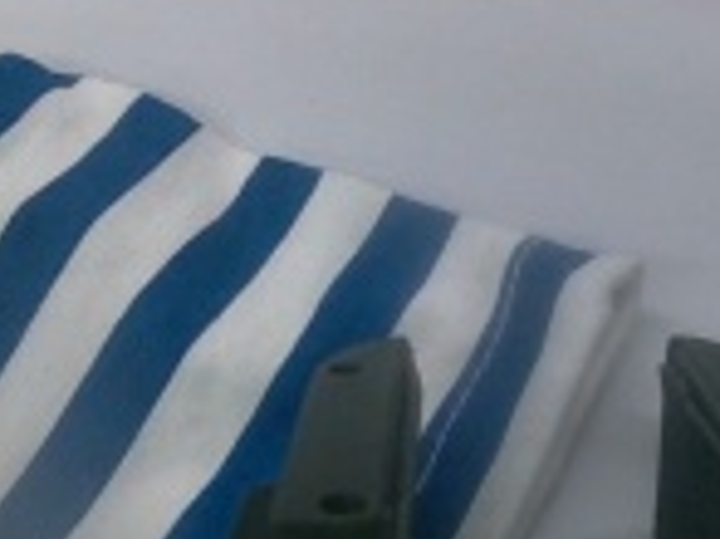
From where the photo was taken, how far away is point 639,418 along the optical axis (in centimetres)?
10.9

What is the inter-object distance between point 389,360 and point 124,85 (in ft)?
0.229

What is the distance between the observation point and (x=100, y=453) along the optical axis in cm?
12.0

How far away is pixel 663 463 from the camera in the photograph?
0.318ft

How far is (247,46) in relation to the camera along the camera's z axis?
148 millimetres

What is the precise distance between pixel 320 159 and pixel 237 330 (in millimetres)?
25

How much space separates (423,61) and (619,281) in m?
0.042

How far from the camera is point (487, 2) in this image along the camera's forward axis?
0.143m

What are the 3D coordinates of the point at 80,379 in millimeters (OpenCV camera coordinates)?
(-32, 13, 124)

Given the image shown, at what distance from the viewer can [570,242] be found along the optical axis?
0.122 metres

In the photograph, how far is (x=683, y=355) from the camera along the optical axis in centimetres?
9.0

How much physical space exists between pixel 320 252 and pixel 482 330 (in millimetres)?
23

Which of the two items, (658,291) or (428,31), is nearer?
(658,291)

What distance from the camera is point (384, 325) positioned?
12.1cm

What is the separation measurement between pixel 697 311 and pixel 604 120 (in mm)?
28

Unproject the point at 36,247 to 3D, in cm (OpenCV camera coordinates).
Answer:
(-3.8, -0.2, 13.1)

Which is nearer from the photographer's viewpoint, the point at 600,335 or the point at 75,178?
the point at 600,335

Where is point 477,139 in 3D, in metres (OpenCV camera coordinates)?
(0.015, -0.016, 0.132)

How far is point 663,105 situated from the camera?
129 millimetres

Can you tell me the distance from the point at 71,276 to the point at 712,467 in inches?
3.21
